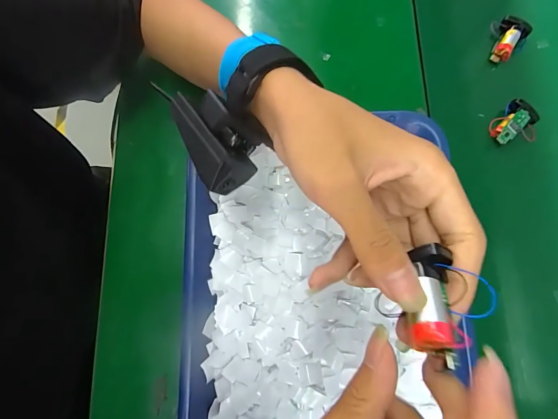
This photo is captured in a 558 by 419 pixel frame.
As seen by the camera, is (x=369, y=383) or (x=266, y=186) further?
(x=266, y=186)

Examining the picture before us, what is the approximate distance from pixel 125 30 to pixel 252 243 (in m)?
0.224

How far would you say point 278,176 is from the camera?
13.92 inches

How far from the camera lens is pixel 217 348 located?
0.970ft

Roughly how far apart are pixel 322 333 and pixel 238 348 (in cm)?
7.7

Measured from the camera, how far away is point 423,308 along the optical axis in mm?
143

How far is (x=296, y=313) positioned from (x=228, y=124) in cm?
19.0

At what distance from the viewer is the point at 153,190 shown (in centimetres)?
35.6

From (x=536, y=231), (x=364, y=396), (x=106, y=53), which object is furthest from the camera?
(x=536, y=231)

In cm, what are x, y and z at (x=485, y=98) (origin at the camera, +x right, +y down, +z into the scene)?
(23.2, -12.4, 38.2)

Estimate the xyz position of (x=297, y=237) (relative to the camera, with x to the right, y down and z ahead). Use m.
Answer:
(0.018, 0.027, 0.330)

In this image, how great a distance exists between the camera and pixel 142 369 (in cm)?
32.0

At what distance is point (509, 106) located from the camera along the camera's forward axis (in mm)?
370

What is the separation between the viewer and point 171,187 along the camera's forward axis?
35.5 cm

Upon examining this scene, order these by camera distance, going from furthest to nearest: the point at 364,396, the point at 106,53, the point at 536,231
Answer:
the point at 536,231 > the point at 106,53 > the point at 364,396

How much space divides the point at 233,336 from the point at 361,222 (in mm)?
208

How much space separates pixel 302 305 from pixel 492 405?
8.37 inches

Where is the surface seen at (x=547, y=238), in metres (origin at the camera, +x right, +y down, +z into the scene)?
(0.274, 0.030, 0.348)

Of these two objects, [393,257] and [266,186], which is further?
[266,186]

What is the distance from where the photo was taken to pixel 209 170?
0.204 metres

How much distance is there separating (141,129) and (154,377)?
245 mm

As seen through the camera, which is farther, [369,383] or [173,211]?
[173,211]

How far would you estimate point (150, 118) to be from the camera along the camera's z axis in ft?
1.163
